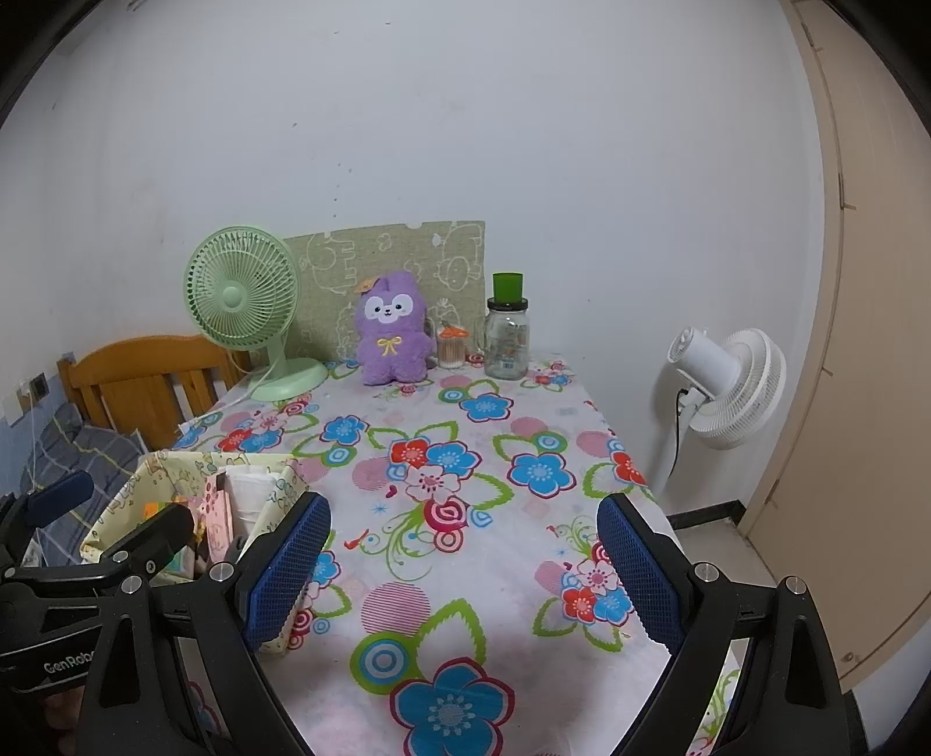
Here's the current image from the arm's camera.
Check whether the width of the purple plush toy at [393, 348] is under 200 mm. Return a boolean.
true
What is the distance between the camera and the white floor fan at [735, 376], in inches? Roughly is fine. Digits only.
24
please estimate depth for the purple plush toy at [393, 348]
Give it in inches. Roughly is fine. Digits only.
25
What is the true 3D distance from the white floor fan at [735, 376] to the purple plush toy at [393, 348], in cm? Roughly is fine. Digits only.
70
